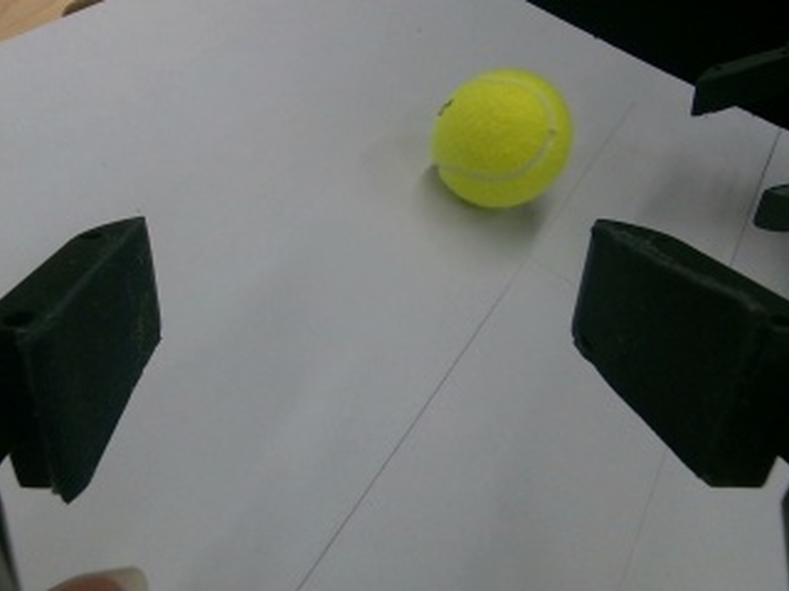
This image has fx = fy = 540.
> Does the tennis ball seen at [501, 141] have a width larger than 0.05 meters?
Yes
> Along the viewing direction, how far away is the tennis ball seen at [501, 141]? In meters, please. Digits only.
0.239
